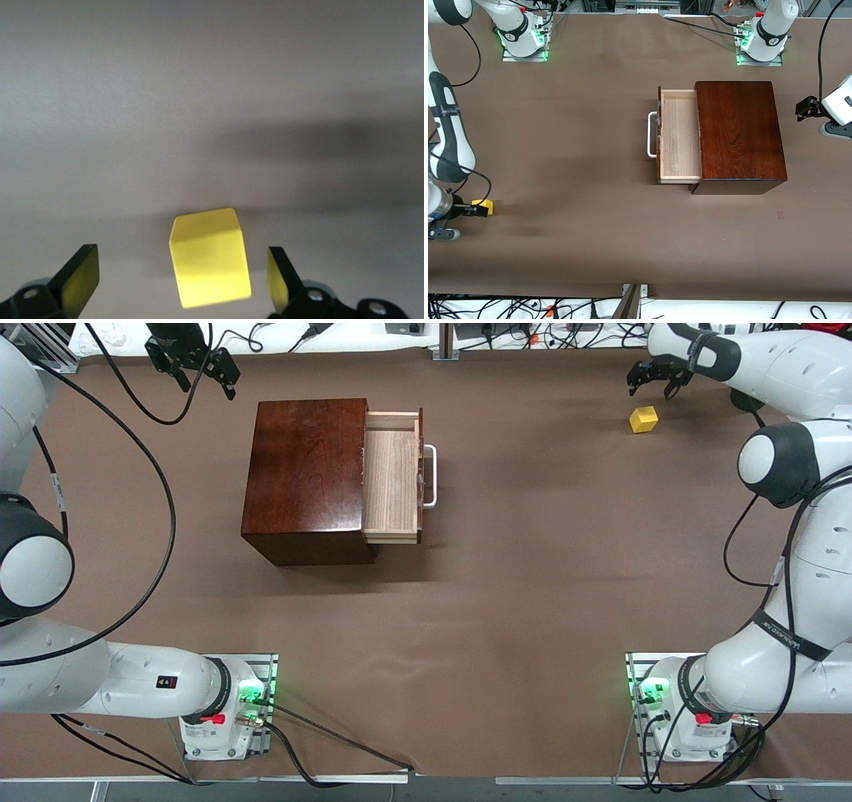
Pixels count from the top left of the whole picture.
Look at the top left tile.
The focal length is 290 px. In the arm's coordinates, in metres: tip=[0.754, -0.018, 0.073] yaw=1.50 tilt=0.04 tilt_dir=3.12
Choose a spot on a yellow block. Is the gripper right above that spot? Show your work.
Yellow block: at (210, 267)
Where the gripper would land: (188, 231)
Offset right in the picture ≈ 0.015 m
Offset up in the picture ≈ -0.022 m
Picture right, in the arm's axes = (cos(yaw), sin(yaw)) = (cos(1.50), sin(1.50)) = (0.071, 0.997)
Picture up, in the arm's axes = (-sin(yaw), cos(yaw)) = (-0.997, 0.071)
Move = offset right × picture right + offset up × picture up = 0.015 × (0.071, 0.997) + (-0.022) × (-0.997, 0.071) = (0.023, 0.013) m
Goal = tip + move = (0.754, -0.018) + (0.023, 0.013) = (0.777, -0.005) m
Length of the move = √(0.023² + 0.013²) = 0.026 m
Lined up (within 0.02 m)? 0.026 ≥ 0.02, so no
